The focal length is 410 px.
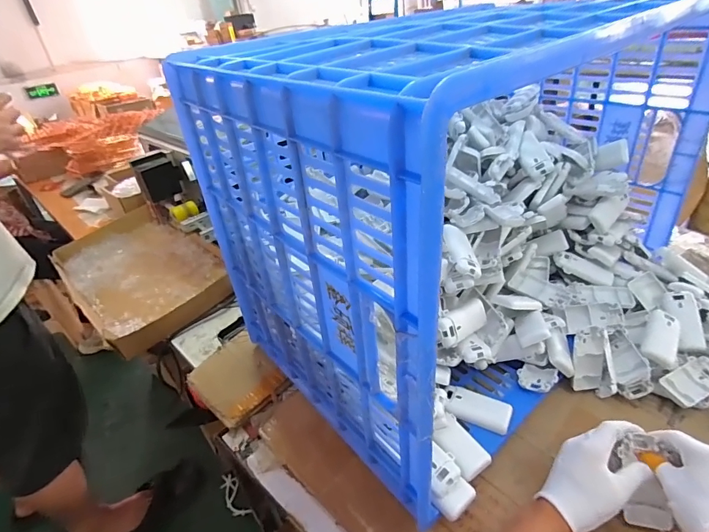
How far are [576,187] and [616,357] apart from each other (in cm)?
28.5

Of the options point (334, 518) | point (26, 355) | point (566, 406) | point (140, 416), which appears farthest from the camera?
point (140, 416)

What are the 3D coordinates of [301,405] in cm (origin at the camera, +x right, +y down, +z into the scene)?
(-7.6, 20.5, 60.2)

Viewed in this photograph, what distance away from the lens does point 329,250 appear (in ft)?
1.254

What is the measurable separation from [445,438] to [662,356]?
0.337 metres

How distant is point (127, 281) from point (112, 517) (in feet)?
2.098

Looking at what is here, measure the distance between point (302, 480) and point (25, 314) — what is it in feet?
2.379

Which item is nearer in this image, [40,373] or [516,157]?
[516,157]

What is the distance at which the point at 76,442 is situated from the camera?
101.8cm

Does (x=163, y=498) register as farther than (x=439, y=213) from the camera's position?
Yes

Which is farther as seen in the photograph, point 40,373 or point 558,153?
point 40,373

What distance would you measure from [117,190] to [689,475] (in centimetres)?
137.2

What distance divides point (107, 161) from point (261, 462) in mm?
1479

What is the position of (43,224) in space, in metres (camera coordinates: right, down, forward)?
(-1.368, -0.185, 1.818)

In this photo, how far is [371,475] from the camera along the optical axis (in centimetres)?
51.3

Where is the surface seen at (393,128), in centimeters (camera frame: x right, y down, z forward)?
(2.3, -8.0, 23.6)

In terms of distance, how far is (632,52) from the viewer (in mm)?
622

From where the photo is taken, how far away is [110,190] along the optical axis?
1.221 metres

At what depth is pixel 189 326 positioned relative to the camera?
2.660ft

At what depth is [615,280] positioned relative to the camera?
0.658 meters

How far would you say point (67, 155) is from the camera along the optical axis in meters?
1.566

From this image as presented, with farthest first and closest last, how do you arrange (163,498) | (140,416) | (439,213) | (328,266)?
(140,416), (163,498), (328,266), (439,213)

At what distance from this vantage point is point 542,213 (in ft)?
2.208
